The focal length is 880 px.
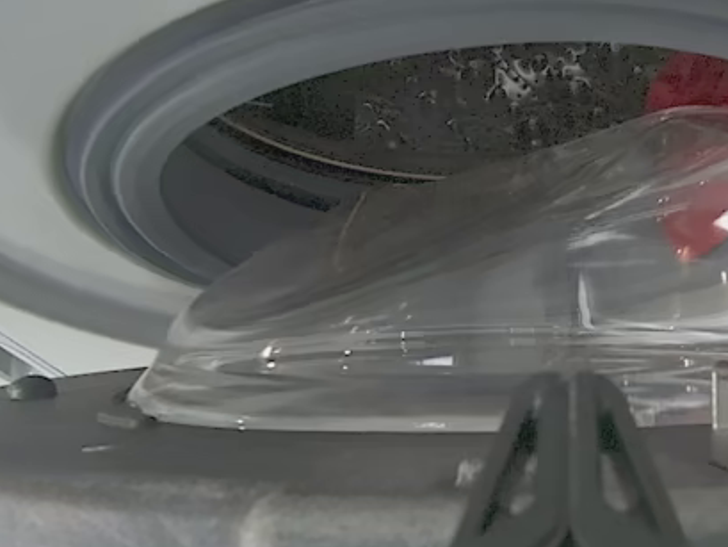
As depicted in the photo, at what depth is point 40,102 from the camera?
10.72 inches

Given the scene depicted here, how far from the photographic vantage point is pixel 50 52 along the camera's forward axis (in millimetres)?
247

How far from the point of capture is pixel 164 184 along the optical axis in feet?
1.11

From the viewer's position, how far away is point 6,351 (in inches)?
19.63

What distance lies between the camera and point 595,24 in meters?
0.22

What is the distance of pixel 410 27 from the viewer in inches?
8.80

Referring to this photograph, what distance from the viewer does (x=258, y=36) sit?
0.23 m

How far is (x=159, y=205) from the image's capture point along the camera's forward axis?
1.123 feet

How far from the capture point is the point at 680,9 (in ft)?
0.69
